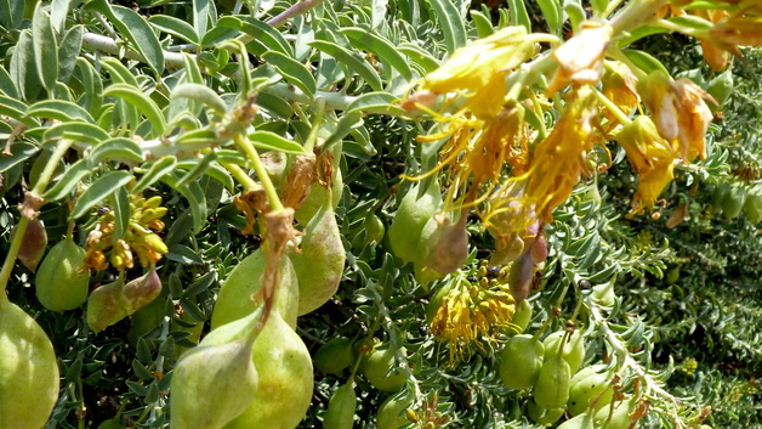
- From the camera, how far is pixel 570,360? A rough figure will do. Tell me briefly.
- The distance between the lens and pixel 570,360 is 36 centimetres.
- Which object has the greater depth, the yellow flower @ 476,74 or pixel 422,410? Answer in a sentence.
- In this photo, of the yellow flower @ 476,74 and pixel 422,410, the more distant one is pixel 422,410.
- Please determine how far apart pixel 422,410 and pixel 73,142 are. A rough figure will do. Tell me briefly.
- distance from pixel 422,410 to pixel 73,142 is roughly 18 centimetres
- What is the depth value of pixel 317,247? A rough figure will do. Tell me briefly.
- Measured from the camera, pixel 317,247 is 22 centimetres away.
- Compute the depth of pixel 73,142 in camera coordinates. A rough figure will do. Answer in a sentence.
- From the viewpoint of this photo, pixel 73,142 is 20 centimetres away.
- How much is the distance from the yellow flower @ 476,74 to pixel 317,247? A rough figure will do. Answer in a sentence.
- Going straight from the yellow flower @ 476,74 to pixel 317,247 covers 6 centimetres.
